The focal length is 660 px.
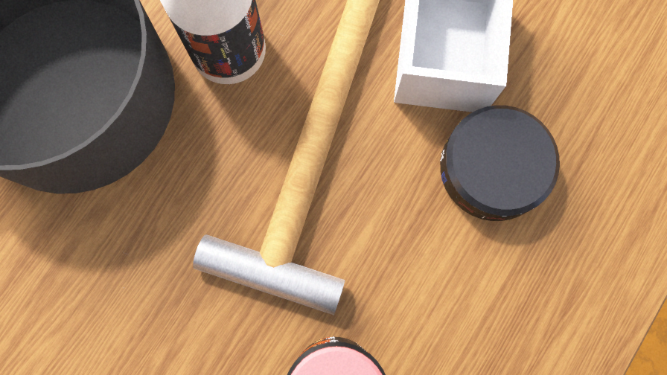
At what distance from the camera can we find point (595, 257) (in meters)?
0.51

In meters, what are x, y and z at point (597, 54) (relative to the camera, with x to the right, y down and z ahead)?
(0.217, -0.109, 0.543)

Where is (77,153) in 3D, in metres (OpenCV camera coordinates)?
(-0.166, -0.022, 0.431)

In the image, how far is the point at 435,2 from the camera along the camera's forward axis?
548 millimetres

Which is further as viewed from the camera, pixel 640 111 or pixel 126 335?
pixel 640 111

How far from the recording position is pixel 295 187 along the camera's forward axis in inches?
19.44

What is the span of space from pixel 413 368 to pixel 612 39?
313 millimetres

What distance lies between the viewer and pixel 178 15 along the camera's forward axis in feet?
1.40

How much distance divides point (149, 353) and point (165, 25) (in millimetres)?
262

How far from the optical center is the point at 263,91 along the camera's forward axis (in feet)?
1.75

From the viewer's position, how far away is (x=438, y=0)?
1.799ft

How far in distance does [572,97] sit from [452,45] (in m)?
0.11

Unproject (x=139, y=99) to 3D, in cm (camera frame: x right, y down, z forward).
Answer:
(-13.2, -6.0, 44.9)

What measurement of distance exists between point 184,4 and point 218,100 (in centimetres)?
12.4

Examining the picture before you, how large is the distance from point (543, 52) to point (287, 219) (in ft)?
0.83

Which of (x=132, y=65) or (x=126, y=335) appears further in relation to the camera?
(x=132, y=65)

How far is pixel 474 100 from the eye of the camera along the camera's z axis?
1.662 ft

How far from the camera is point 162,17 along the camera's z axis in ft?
1.79

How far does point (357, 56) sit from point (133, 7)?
17.8 cm

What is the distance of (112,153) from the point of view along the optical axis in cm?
46.6
